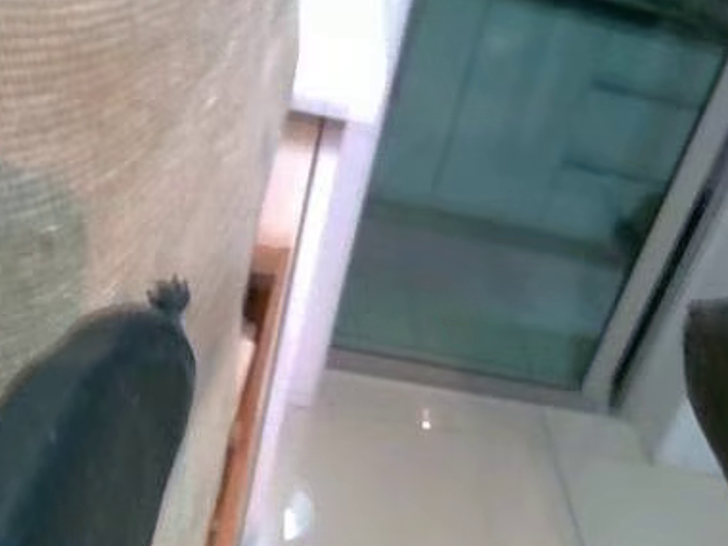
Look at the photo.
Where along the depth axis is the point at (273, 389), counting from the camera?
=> From the lens, the point at (273, 389) is about 0.756 m away.
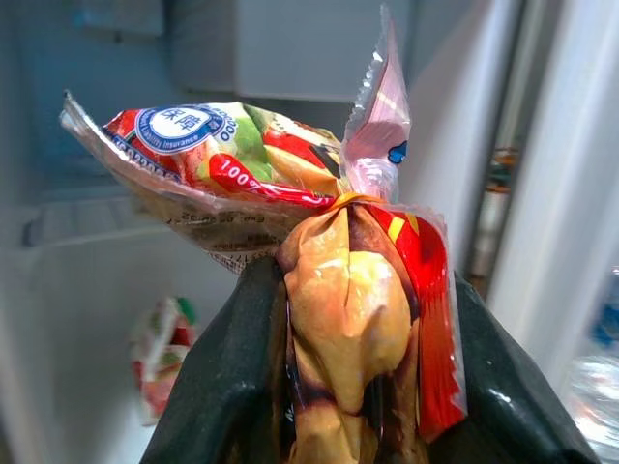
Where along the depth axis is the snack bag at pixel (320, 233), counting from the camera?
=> From the lens, the snack bag at pixel (320, 233) is about 0.076 m away.
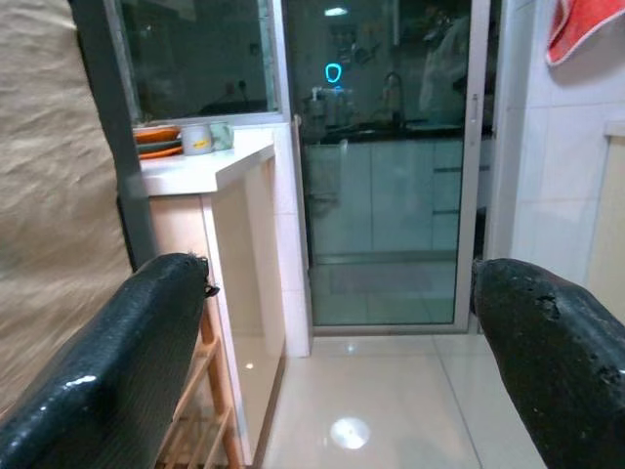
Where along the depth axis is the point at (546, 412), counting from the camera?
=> From the lens, the point at (546, 412) is about 0.073 m away.
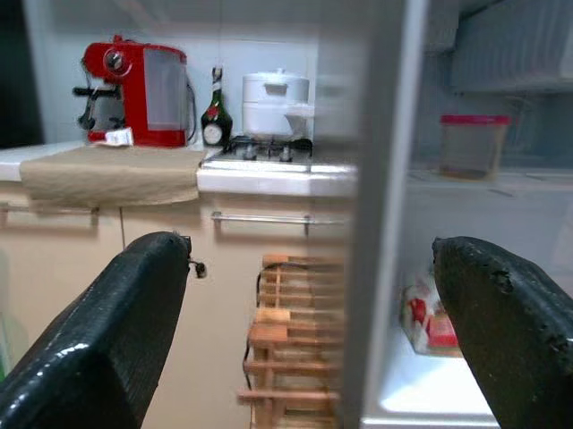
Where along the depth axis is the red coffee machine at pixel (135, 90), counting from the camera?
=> From the lens, the red coffee machine at pixel (135, 90) is about 0.939 m away.
